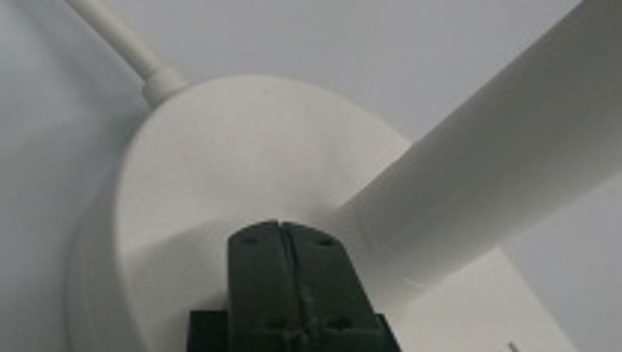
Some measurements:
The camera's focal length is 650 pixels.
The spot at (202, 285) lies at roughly 4 inches from the camera.
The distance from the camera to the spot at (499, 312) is 6 inches.
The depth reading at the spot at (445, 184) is 4 inches.
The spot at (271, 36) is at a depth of 8 inches.
